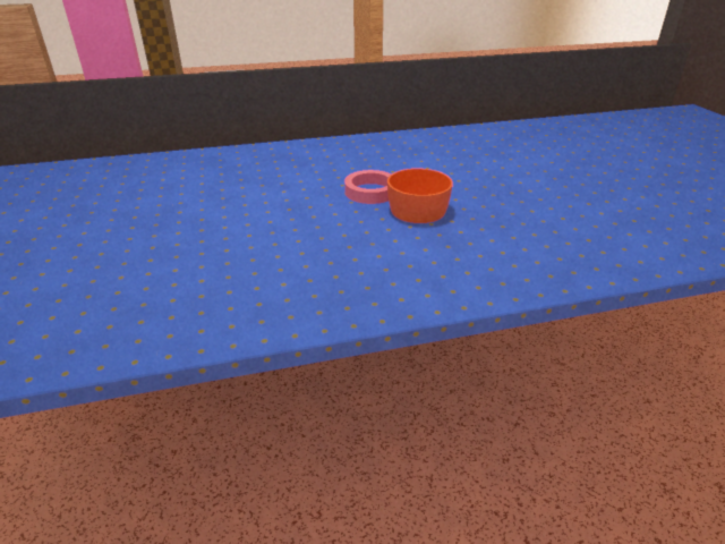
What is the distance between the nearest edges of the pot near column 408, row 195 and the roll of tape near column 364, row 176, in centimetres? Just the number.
1

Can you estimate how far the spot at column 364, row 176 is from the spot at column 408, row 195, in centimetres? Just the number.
19

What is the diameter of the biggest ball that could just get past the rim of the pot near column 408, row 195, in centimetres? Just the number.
11

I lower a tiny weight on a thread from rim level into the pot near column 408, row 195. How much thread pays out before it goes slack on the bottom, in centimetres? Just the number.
6

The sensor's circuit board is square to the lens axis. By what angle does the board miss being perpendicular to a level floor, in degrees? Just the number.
34

